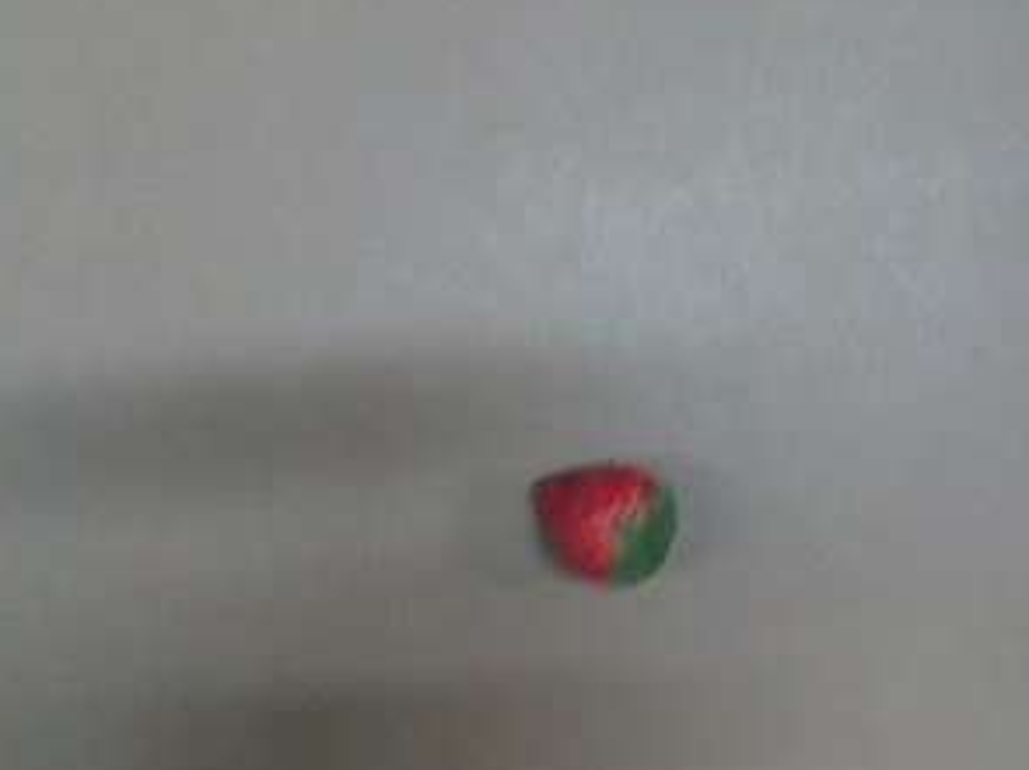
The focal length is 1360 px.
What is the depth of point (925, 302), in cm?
35.8
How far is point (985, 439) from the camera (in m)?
0.363
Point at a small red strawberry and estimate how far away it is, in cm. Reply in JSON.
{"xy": [607, 512], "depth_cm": 34.4}
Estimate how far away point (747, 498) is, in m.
0.362
